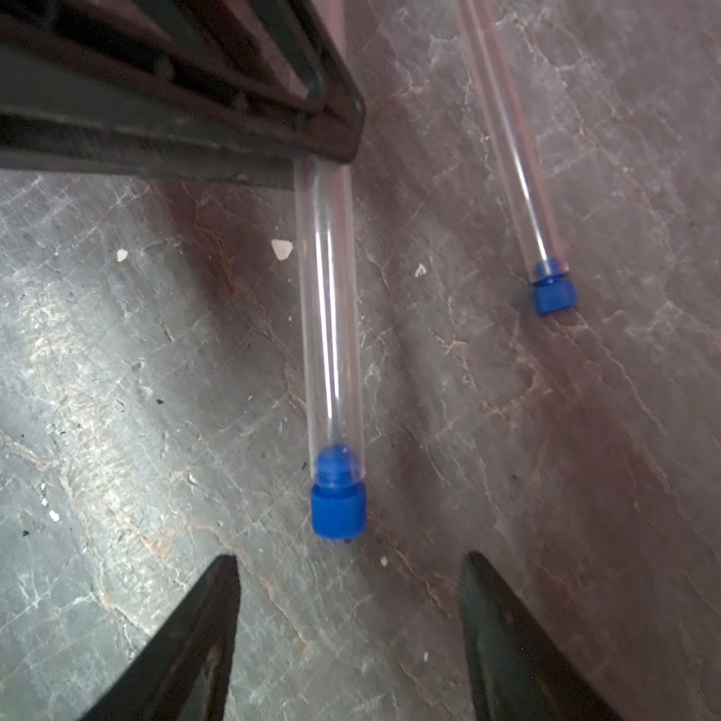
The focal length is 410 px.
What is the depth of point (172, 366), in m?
0.163
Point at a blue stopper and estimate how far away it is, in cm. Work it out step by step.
Pixel: (340, 489)
Edges: (311, 491), (365, 491)
Size in pixels = 365 − 311 = 54 px
True size ≈ 1.5 cm
Depth = focal length × true size ÷ size in pixels = 410 × 1.5 ÷ 54 = 11.4 cm
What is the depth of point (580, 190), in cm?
19.1
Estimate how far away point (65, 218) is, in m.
0.163
